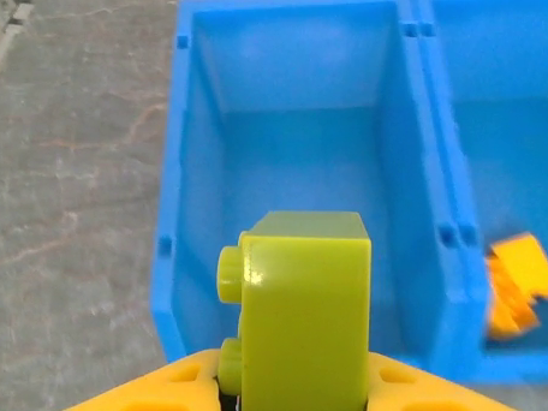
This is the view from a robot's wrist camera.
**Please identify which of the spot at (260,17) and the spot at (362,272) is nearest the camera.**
I'd say the spot at (362,272).

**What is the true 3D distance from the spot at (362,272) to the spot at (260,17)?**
That's roughly 27.7cm.

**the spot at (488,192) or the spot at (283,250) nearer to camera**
It's the spot at (283,250).

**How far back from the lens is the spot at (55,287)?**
About 35.3cm from the camera.

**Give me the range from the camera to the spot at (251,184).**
Roughly 37.4cm from the viewpoint.

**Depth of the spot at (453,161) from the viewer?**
Close to 24.7cm.

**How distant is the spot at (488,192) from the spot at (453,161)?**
About 13.2cm.

